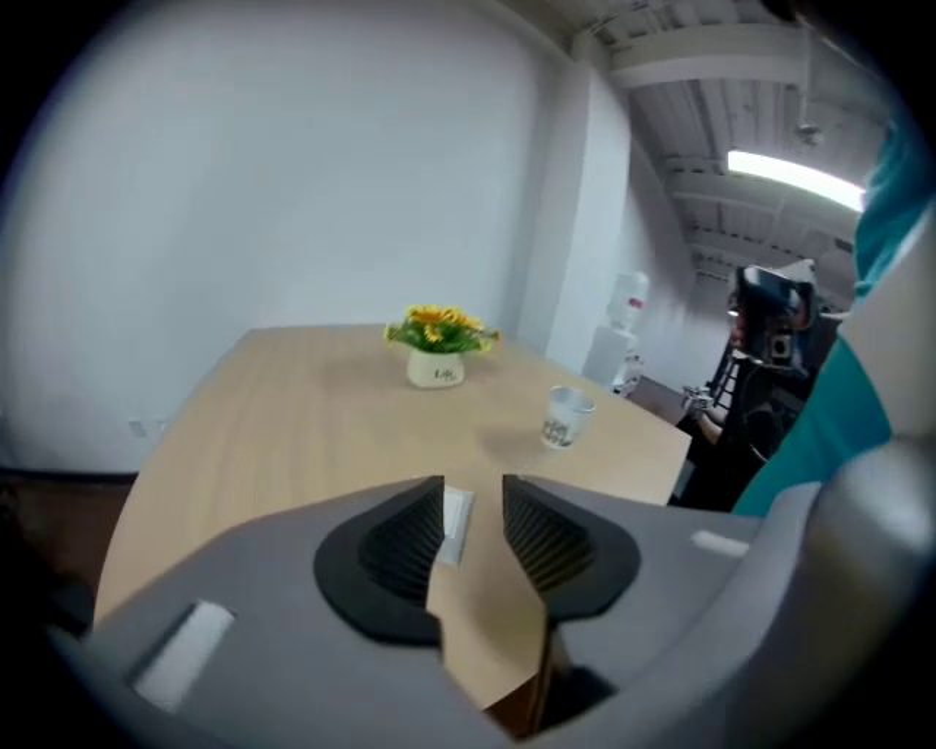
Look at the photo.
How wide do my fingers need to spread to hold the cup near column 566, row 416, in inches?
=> 2.6 in
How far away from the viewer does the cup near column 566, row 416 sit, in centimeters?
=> 31.0 cm
